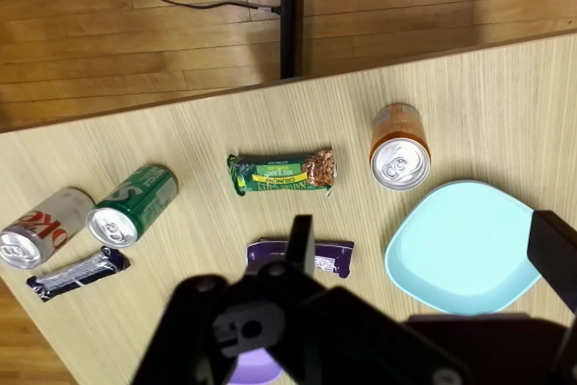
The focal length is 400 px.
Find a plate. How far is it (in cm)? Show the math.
Location: (458, 265)
Edge pixels: (409, 214), (529, 287)
Size in the image = sqrt((529 - 409)^2 + (287 - 214)^2) = 140 px
True size: about 18.4 cm
Distance from the camera = focal length * true size / size in the image = 400 * 18.4 / 140 = 52.6 cm
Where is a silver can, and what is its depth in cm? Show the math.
Location: (37, 235)
Edge pixels: (32, 209), (60, 248)
Size in the image = sqrt((60 - 32)^2 + (248 - 209)^2) = 48 px
True size: about 5.6 cm
Distance from the camera = focal length * true size / size in the image = 400 * 5.6 / 48 = 46.7 cm
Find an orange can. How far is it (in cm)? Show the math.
Location: (400, 153)
Edge pixels: (371, 146), (428, 146)
Size in the image = 428 - 371 = 57 px
True size: about 5.1 cm
Distance from the camera = focal length * true size / size in the image = 400 * 5.1 / 57 = 35.8 cm
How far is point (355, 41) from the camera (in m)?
1.106
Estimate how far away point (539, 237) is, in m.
0.151
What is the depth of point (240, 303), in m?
0.103
